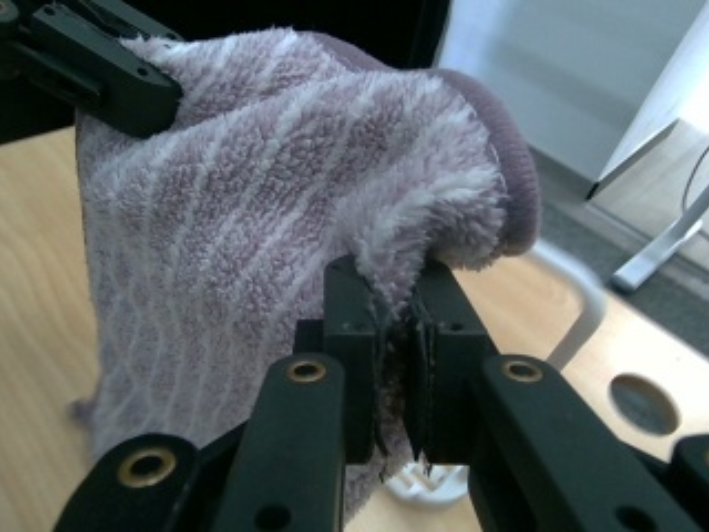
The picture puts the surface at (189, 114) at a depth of 13.7cm.
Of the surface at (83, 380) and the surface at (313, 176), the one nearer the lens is the surface at (313, 176).
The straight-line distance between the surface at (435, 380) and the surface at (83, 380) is 31.0cm.
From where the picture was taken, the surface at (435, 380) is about 7.7cm away.
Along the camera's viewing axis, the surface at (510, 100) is 166.9cm out.
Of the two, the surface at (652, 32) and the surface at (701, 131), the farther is the surface at (701, 131).
